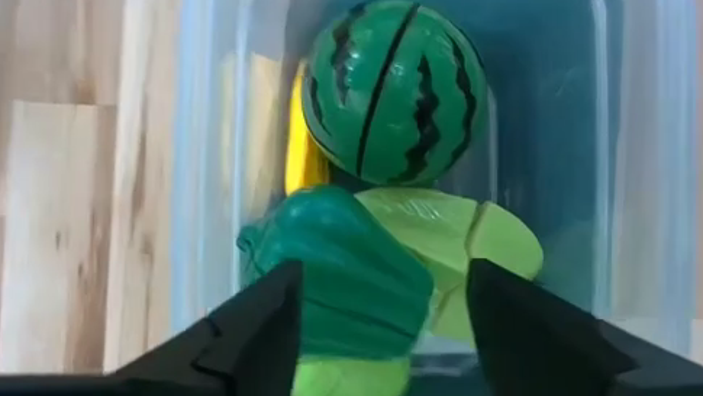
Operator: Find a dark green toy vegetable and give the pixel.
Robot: (341, 277)
